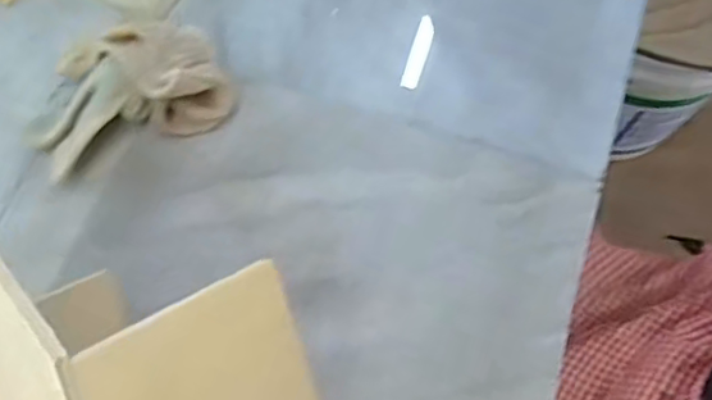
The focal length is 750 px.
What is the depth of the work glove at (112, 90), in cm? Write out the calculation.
Edges: (28, 136), (222, 69)
Actual size ≈ 11.6 cm
Size in pixels = √((222 − 28)² + (136 − 69)²) = 205 px
Distance = focal length × actual size ÷ size in pixels = 750 × 11.6 ÷ 205 = 42.4 cm
